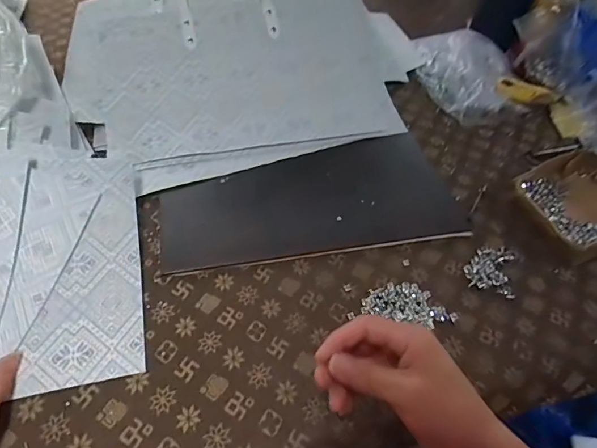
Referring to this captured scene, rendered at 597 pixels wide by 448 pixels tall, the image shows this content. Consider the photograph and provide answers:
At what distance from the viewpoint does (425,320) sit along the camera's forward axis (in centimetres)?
46.3

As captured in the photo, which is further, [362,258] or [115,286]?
[362,258]

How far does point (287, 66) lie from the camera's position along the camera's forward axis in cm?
66.3

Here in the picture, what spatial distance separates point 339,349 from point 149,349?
0.214 meters

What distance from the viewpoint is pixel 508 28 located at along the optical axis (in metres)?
0.776

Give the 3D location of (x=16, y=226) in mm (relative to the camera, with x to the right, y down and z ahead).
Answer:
(-310, 3, 454)

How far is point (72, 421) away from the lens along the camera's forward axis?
14.85 inches

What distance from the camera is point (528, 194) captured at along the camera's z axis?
584 mm

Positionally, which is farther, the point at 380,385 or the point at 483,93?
the point at 483,93

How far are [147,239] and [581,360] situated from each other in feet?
1.710

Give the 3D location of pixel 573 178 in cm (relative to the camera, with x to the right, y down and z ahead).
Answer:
(40.2, -6.7, 60.6)

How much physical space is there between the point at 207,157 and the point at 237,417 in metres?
0.352

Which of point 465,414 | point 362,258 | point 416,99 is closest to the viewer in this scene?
point 465,414

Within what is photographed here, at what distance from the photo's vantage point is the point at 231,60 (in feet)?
2.141

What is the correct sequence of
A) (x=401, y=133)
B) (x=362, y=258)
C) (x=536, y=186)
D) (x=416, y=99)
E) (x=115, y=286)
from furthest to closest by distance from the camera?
1. (x=416, y=99)
2. (x=401, y=133)
3. (x=536, y=186)
4. (x=362, y=258)
5. (x=115, y=286)

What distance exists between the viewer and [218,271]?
0.492m

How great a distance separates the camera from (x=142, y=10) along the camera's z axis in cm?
67.4

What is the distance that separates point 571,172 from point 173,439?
62.0 centimetres

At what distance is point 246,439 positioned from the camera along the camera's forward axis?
37.9 centimetres

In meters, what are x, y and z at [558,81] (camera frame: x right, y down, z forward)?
(0.470, -0.256, 0.748)

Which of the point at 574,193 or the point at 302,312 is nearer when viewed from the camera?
the point at 302,312

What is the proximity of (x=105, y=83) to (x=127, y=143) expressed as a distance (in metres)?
0.111

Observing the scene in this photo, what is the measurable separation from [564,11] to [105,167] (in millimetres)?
732
